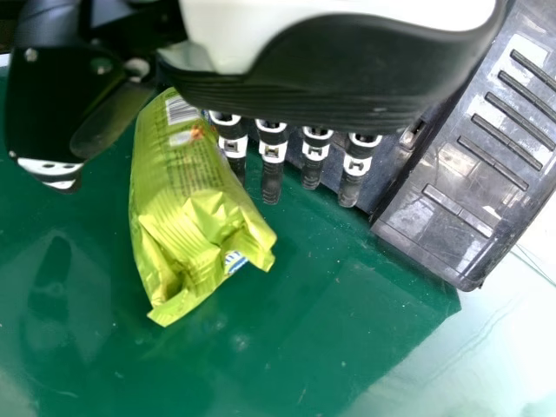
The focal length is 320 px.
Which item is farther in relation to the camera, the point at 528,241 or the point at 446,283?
the point at 528,241

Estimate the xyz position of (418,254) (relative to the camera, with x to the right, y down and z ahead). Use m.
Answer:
(0.093, 0.048, 0.217)

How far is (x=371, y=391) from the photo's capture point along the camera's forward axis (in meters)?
0.118

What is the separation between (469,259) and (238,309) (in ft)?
0.559

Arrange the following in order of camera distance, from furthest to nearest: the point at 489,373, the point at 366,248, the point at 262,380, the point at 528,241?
1. the point at 528,241
2. the point at 366,248
3. the point at 489,373
4. the point at 262,380

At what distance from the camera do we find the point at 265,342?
0.119 meters

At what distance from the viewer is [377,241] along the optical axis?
247mm

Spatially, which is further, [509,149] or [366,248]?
[366,248]

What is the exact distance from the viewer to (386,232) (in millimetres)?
223

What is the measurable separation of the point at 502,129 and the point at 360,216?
13.5 centimetres

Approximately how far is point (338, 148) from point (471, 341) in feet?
0.589

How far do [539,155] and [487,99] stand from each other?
0.053 metres

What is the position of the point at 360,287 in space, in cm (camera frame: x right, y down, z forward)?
(4.2, 6.0, 18.3)

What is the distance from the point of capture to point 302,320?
0.460ft

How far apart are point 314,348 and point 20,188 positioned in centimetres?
15.4

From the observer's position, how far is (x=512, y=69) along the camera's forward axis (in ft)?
0.555

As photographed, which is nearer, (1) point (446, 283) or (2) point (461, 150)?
(2) point (461, 150)

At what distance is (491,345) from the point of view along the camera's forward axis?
185 mm

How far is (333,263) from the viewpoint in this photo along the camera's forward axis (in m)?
0.192

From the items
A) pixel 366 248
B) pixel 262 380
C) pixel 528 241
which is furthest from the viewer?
pixel 528 241

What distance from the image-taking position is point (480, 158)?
19.1cm

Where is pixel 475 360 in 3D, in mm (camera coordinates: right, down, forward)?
(119, 111, 163)

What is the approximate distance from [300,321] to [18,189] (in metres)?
0.147
